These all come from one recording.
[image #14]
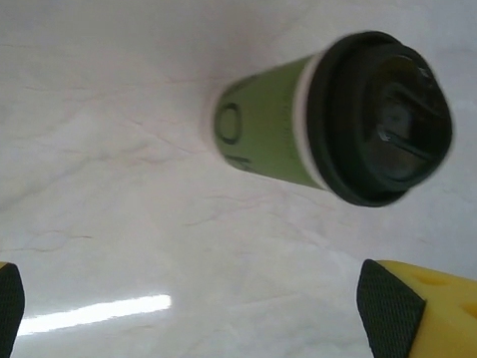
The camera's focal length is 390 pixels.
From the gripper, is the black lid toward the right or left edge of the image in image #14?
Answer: Right
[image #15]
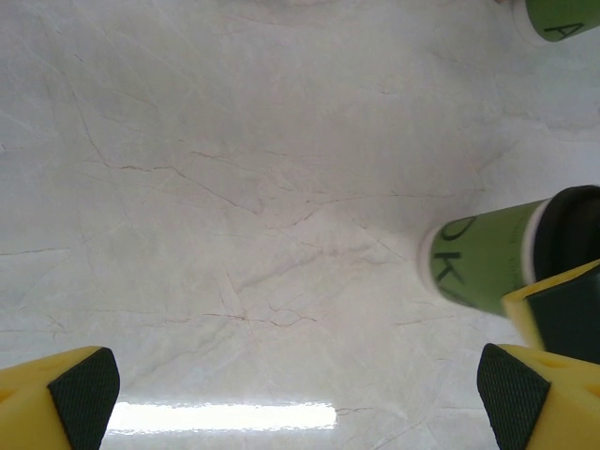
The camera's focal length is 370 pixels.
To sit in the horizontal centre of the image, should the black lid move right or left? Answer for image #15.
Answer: Left
